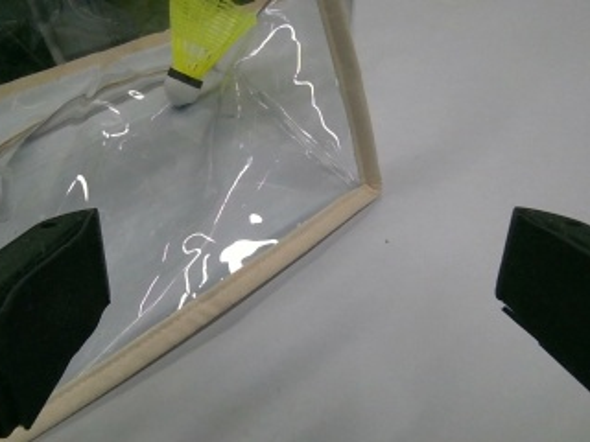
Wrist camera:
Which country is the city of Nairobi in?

Kenya

How far is it from the shuttlecock at [201, 43] over to the bag at [161, 201], in centimeters?

13

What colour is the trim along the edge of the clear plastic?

Beige

Please tell me the depth of point [467, 234] as seen from the camera. Measure in centimeters.

19

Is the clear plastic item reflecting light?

Yes, it has bright reflections

How far is point [122, 94] located from point [129, 107], in centimeters?

3

How far away does point [122, 94] sit from the point where this was shot, in centimeters?

32

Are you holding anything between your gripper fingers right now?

No, nothing

